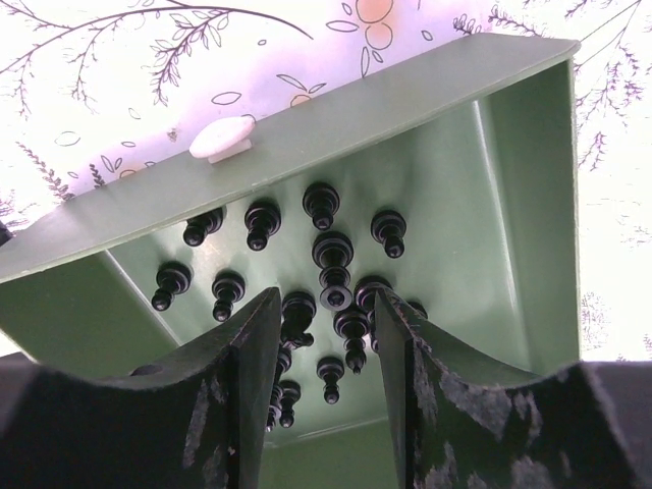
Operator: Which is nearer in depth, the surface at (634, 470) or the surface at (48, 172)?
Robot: the surface at (634, 470)
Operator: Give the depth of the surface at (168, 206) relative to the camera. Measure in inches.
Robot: about 4.3 inches
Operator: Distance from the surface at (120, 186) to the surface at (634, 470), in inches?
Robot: about 6.5 inches
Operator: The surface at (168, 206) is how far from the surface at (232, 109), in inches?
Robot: about 2.4 inches
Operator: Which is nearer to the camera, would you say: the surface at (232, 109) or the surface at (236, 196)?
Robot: the surface at (236, 196)
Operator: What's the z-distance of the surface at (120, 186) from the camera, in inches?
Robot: about 6.0 inches
